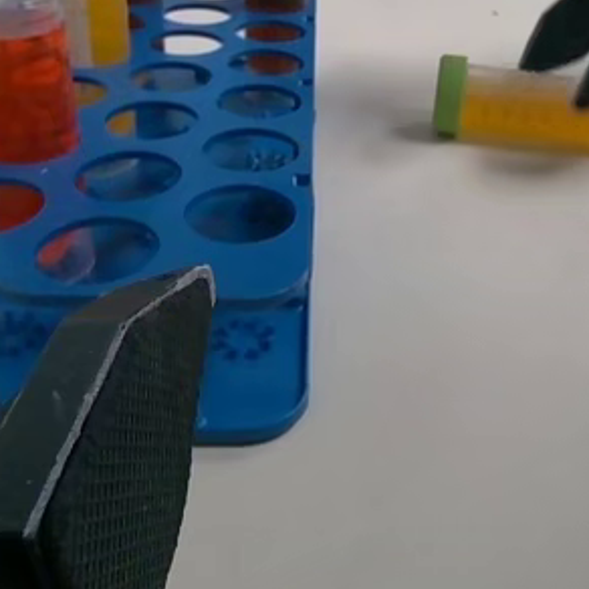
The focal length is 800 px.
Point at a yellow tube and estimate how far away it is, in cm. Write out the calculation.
Position in the image: (559, 115)
Opposite edges: (557, 151), (568, 80)
Size in pixels = sqrt((568 - 557)^2 + (151 - 80)^2) = 72 px
Physical size: about 3.1 cm
Distance = focal length * physical size / size in pixels = 800 * 3.1 / 72 = 34.4 cm
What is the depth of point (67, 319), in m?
0.08
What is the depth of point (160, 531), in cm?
8.0
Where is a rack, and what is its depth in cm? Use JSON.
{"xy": [101, 212], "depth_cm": 19.6}
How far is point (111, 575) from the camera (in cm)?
6.7
